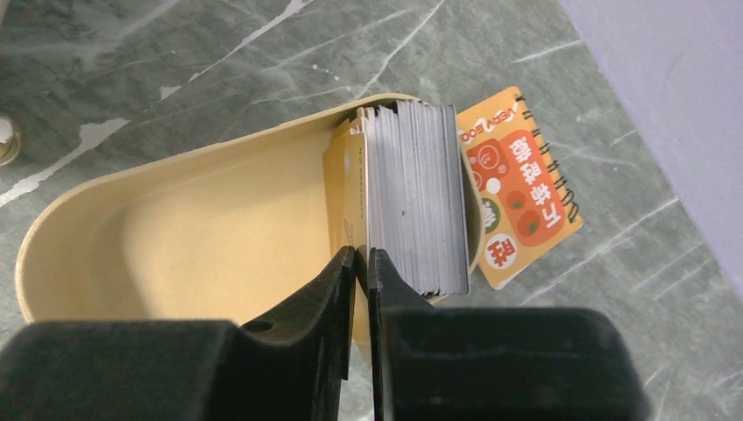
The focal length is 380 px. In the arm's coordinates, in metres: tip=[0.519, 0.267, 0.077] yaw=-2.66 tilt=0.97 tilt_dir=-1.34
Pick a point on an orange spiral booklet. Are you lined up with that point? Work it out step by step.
Orange spiral booklet: at (520, 175)
Where the gripper would land if it went straight down: (363, 256)
Offset right in the image ≈ 0.120 m
Offset up in the image ≈ 0.044 m
Image right, in the arm's axes = (cos(yaw), sin(yaw)) = (cos(-2.66), sin(-2.66)) = (-0.886, -0.463)
Image up, in the arm's axes = (-sin(yaw), cos(yaw)) = (0.463, -0.886)
Move = offset right * image right + offset up * image up = 0.120 * (-0.886, -0.463) + 0.044 * (0.463, -0.886) = (-0.086, -0.095) m
Goal = tip + move = (0.519, 0.267) + (-0.086, -0.095) = (0.433, 0.172) m
Length of the move = sqrt((-0.086)^2 + (-0.095)^2) = 0.128 m
Lined up (within 0.02 m)? 0.128 >= 0.02, so no
